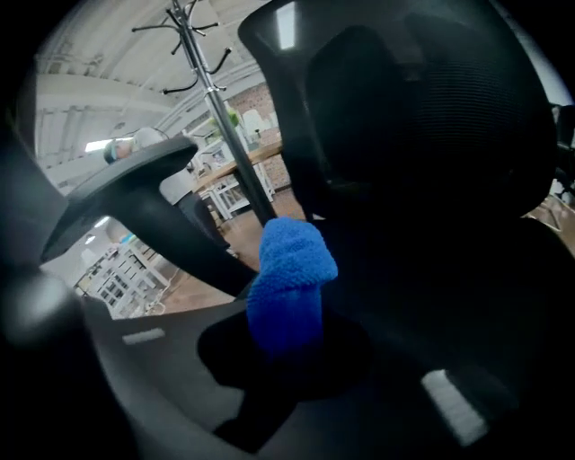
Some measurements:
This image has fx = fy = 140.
distance between the point at column 269, row 182 and the blue cloth at column 288, row 282: 2.560 metres.
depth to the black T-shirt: Can't see any black T-shirt.
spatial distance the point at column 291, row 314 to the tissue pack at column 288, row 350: Not visible.
more distant of the point at column 181, row 257 / the point at column 185, row 280: The point at column 185, row 280.
